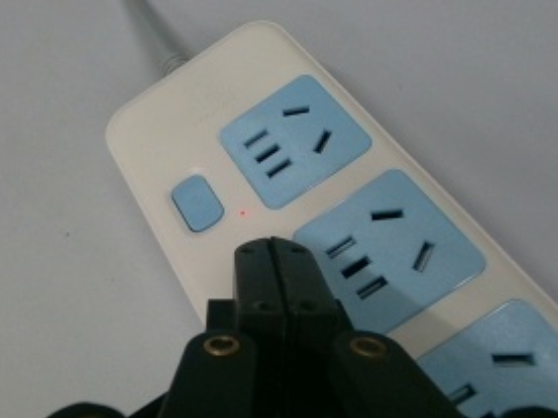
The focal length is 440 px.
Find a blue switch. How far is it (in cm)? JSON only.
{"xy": [197, 202], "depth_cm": 12.8}
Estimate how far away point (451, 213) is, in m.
0.106
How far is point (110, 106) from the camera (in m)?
0.191
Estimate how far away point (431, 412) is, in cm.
5.5
